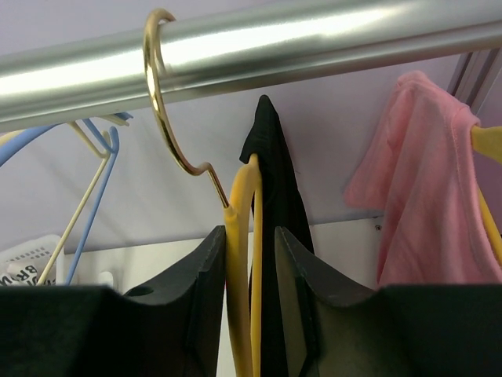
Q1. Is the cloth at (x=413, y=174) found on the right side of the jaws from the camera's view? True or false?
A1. true

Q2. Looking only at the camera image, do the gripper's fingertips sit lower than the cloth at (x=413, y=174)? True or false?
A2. true

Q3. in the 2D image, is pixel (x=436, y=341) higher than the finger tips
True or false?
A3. false

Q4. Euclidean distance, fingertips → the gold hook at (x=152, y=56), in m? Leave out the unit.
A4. 0.094

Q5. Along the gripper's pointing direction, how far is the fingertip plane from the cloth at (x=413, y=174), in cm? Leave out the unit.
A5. 11.7

